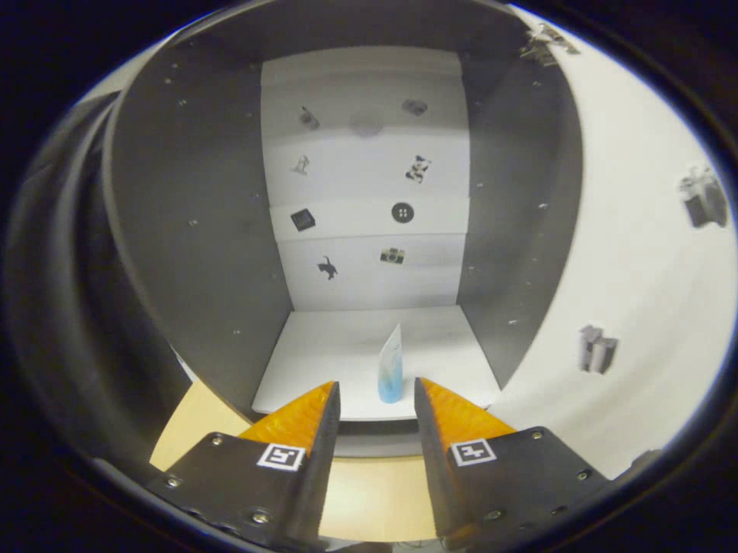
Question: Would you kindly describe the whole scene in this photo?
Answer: A wide-angle view looks into an open compartment with dark grey sides and a white back decorated with small pictures, including a button, a camera and a cat. A blue and white object with a pointed top stands inside on the white base. The dark fingers of a gripper with orange parts reach in from the bottom of the view.

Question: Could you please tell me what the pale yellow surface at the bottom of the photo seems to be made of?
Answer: Wood, or a wood-look material

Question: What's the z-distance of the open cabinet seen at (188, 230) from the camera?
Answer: It's 8 in away.

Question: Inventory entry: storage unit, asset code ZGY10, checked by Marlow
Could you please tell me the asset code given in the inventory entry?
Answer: The asset code is ZGY10.

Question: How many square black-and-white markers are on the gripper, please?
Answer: Two markers

